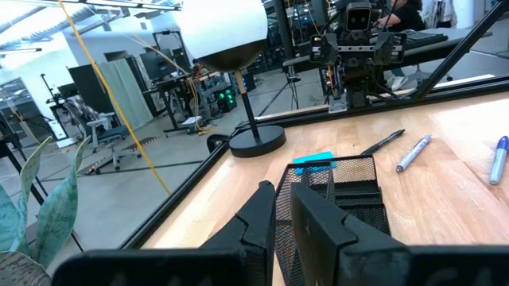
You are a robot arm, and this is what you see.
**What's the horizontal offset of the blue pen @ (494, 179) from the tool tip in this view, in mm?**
right: 299 mm

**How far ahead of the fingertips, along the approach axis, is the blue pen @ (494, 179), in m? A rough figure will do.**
0.20 m

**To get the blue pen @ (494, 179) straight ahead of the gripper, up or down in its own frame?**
down

